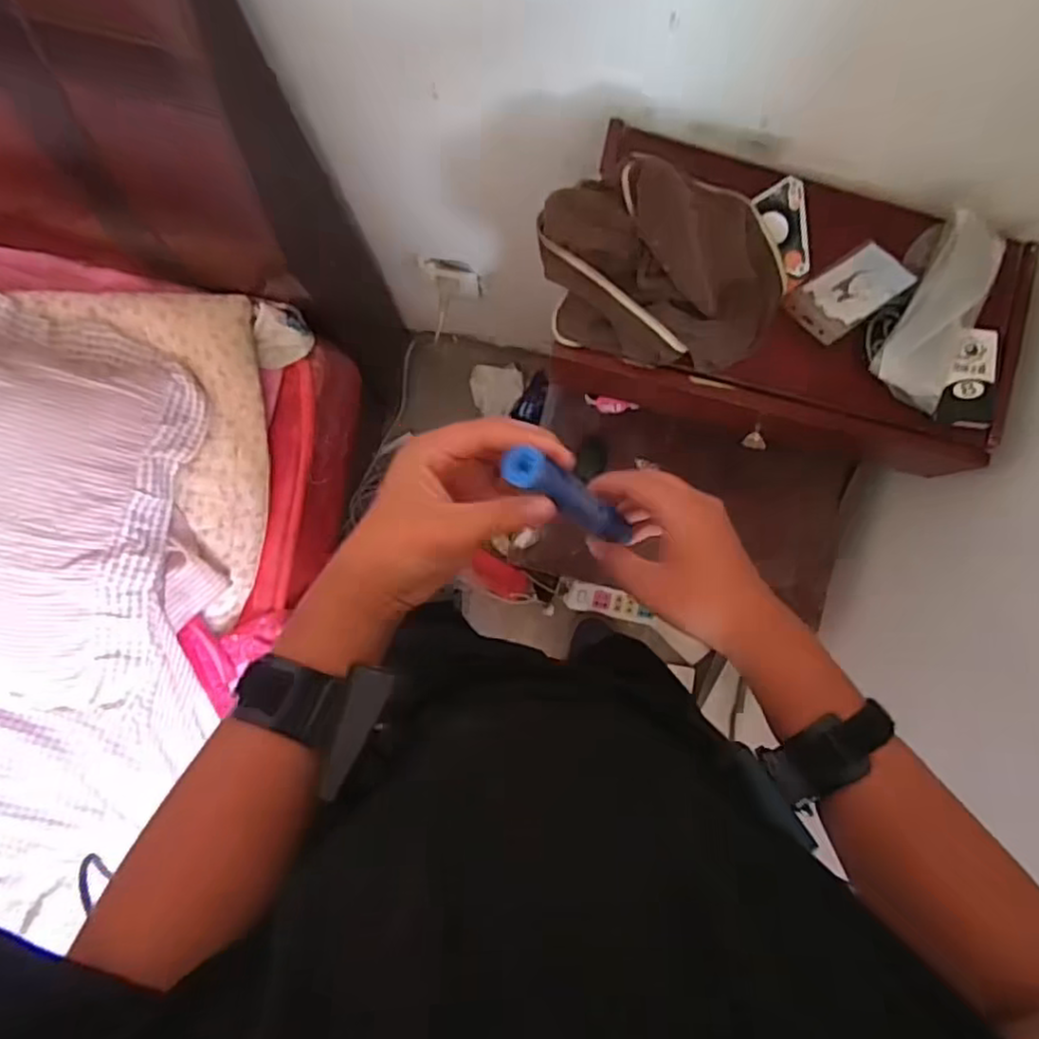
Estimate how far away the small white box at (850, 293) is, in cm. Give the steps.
Edge pixels: (799, 326), (896, 258)
True span: about 10.7 cm
Span in pixels = sqrt((896 - 799)^2 + (326 - 258)^2) = 118 px
Focal length: about 680 px
Distance = focal length * true span / span in pixels = 680 * 10.7 / 118 = 61.7 cm
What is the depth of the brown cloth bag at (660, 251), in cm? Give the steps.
Edge pixels: (542, 264), (780, 265)
True span: about 20.3 cm
Span in pixels = sqrt((780 - 542)^2 + (265 - 264)^2) = 238 px
Distance = focal length * true span / span in pixels = 680 * 20.3 / 238 = 58.0 cm
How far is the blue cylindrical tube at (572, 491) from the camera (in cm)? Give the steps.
Edge pixels: (503, 455), (632, 534)
True span: about 9.0 cm
Span in pixels = sqrt((632 - 503)^2 + (534 - 455)^2) = 151 px
Distance = focal length * true span / span in pixels = 680 * 9.0 / 151 = 40.5 cm
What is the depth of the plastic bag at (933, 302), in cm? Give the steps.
Edge pixels: (986, 222), (895, 397)
True span: about 17.4 cm
Span in pixels = sqrt((986 - 895)^2 + (397 - 222)^2) = 197 px
Distance = focal length * true span / span in pixels = 680 * 17.4 / 197 = 60.1 cm
